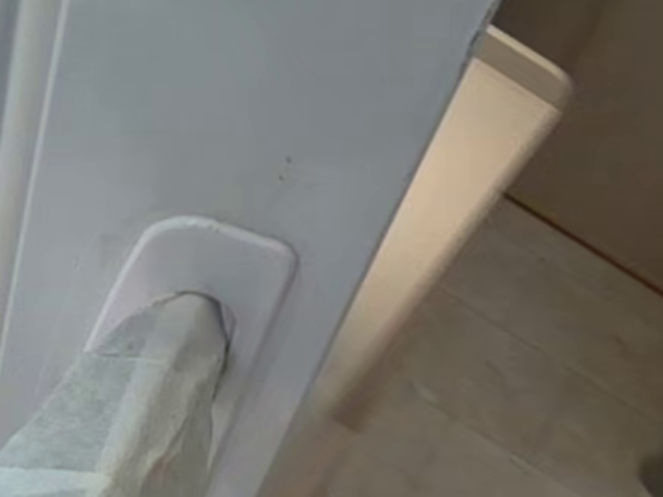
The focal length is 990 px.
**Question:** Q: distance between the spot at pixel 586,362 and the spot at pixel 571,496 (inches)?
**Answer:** Roughly 14.6 inches in a straight line.

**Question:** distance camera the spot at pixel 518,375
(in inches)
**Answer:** Its depth is about 83.0 inches.

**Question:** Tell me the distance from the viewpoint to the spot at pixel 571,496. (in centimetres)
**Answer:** Roughly 192.9 centimetres from the viewpoint.

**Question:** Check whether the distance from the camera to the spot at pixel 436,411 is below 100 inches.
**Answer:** yes

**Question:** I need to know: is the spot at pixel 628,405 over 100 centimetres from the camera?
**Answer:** yes

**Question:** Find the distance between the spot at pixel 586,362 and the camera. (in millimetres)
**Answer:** It's roughly 2190 millimetres from the lens.

